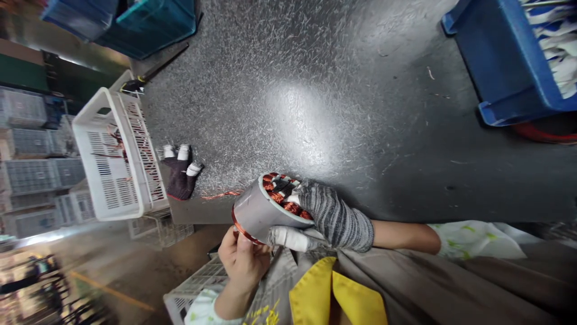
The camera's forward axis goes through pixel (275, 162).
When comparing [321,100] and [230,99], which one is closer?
[321,100]

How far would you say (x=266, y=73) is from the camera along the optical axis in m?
0.276

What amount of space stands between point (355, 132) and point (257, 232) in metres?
0.232

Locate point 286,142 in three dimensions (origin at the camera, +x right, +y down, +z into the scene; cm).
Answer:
(2.0, -5.0, 27.2)

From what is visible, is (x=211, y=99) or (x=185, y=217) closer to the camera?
(x=211, y=99)

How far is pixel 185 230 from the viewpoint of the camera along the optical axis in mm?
1560

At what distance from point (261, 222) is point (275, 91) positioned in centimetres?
29.0

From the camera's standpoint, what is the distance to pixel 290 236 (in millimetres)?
145

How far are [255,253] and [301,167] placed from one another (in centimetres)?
18.8

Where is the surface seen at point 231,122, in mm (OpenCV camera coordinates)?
(-100, -119, 319)

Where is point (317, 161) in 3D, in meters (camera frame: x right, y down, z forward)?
(0.073, -0.002, 0.251)

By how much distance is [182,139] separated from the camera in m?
0.392

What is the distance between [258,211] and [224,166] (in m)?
0.208

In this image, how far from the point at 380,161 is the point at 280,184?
161 mm

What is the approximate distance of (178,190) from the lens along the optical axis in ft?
1.244

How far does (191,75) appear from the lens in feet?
1.168

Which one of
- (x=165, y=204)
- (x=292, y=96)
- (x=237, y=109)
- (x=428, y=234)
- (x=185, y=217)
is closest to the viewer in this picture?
(x=428, y=234)

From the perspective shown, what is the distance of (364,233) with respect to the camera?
16.5 centimetres

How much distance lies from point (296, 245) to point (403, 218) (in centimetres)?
18.1

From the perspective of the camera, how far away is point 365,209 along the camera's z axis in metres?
0.228

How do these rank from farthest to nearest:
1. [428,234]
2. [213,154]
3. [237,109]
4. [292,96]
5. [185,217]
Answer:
[185,217]
[213,154]
[237,109]
[292,96]
[428,234]

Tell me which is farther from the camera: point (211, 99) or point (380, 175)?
point (211, 99)

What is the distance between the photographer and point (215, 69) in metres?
0.323
